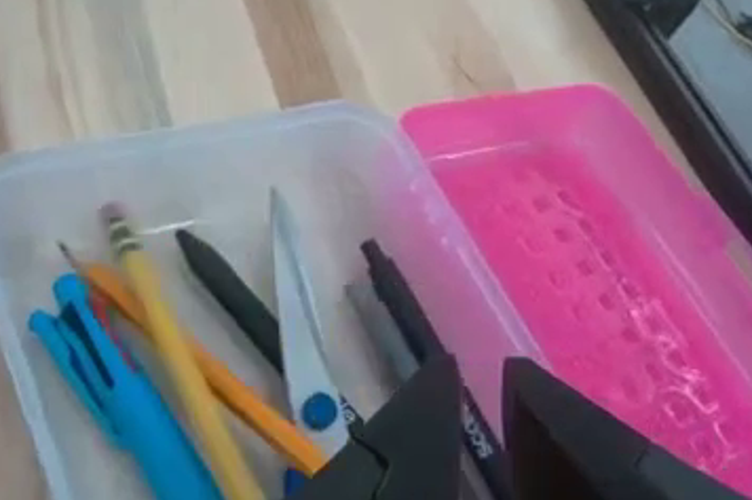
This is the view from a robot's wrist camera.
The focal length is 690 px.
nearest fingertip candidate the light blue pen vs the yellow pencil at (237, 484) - the yellow pencil
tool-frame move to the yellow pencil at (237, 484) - left by 5.4 cm, down by 5.3 cm, forward by 4.1 cm
